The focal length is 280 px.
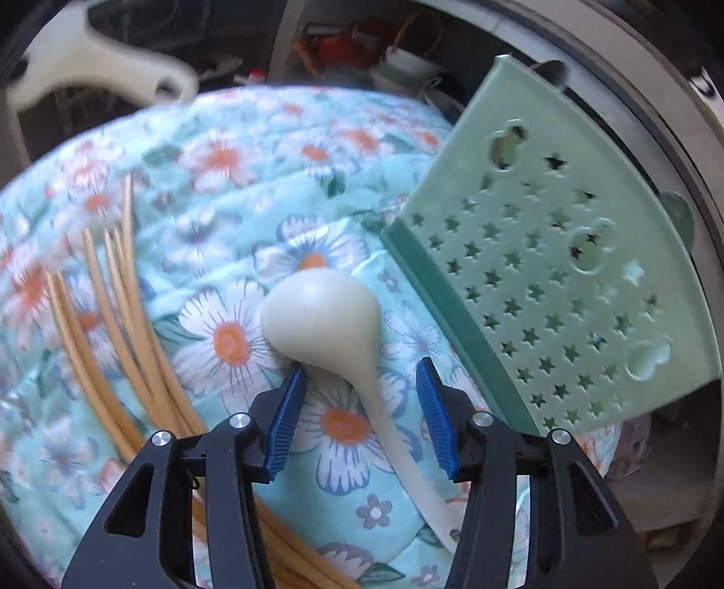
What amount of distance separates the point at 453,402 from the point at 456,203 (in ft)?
0.349

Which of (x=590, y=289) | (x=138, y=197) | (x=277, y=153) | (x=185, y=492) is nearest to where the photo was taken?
(x=185, y=492)

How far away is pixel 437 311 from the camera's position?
170mm

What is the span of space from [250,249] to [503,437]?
0.498 feet

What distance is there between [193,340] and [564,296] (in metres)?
0.180

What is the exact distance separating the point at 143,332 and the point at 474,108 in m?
0.195

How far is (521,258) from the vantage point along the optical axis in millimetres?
122

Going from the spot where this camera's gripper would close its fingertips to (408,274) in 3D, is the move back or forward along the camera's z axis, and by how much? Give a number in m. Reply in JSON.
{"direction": "forward", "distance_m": 0.049}

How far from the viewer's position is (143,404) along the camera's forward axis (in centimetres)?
9.0

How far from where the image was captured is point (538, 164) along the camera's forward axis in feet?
0.318

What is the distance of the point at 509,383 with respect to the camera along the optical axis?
0.480 feet

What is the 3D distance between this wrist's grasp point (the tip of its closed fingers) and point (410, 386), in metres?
0.027

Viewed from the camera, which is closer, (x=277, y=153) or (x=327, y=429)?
(x=327, y=429)

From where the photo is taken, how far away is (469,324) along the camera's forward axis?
159 mm

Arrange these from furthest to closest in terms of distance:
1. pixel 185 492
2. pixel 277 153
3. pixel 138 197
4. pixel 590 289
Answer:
pixel 277 153, pixel 138 197, pixel 590 289, pixel 185 492

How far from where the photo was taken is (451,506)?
0.383 ft

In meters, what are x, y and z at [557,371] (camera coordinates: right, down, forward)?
(0.108, 0.039, 0.119)

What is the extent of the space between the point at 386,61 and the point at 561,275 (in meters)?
0.745

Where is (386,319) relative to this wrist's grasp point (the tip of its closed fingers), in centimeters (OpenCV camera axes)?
(1.4, -2.5, 2.4)

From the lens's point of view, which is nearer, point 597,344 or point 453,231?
point 597,344

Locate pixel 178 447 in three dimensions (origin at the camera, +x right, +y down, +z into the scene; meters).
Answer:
(-0.056, 0.046, 0.064)

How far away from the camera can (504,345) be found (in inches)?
5.67

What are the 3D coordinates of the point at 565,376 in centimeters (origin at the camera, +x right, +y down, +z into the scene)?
(11.1, 4.1, 11.6)

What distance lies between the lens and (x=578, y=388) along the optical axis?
0.110 metres

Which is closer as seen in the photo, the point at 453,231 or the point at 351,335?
the point at 351,335

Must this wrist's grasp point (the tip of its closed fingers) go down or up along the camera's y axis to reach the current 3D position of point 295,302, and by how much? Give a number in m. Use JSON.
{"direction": "up", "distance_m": 0.035}

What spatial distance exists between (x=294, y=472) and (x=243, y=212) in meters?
0.150
